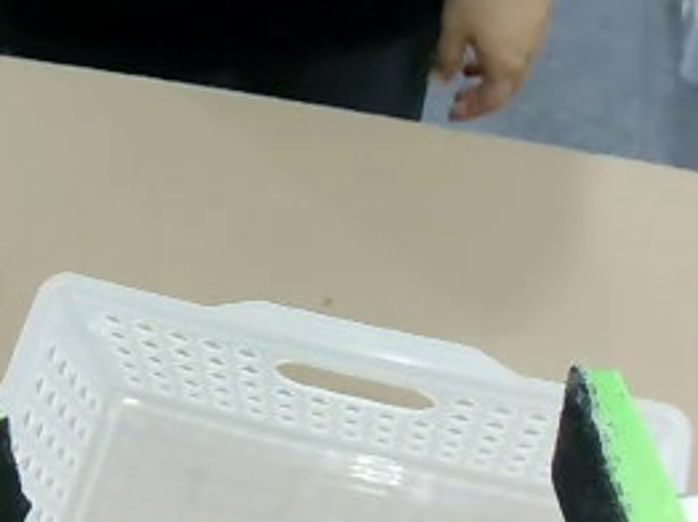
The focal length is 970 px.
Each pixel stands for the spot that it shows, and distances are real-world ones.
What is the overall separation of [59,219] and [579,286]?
22.1cm

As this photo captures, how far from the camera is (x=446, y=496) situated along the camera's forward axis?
13.76 inches

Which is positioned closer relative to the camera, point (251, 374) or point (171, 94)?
point (251, 374)

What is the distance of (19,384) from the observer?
0.959 ft

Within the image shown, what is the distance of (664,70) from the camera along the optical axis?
1.579 metres

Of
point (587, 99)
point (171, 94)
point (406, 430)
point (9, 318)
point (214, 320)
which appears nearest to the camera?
point (214, 320)

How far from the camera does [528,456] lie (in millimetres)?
331

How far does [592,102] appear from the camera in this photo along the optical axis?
5.048 feet

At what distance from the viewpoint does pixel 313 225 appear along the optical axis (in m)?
0.403

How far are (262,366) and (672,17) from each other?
1.533 m

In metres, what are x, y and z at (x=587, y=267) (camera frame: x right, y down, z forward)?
(0.099, 0.004, 0.395)

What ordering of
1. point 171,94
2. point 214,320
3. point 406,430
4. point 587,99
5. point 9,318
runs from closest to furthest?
1. point 214,320
2. point 406,430
3. point 9,318
4. point 171,94
5. point 587,99

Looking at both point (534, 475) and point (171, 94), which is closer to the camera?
point (534, 475)

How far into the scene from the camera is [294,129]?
1.397ft

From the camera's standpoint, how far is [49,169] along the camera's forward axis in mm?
413

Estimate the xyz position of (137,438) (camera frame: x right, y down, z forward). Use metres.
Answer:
(-0.079, 0.068, 0.357)

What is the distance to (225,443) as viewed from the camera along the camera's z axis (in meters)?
0.358

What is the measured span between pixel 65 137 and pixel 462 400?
0.739ft

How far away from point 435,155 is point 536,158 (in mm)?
45

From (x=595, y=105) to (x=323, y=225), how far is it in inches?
48.53

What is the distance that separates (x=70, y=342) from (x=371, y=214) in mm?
145

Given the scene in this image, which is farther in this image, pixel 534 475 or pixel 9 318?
pixel 9 318

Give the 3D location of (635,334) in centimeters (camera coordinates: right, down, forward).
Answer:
(11.6, 3.1, 38.1)
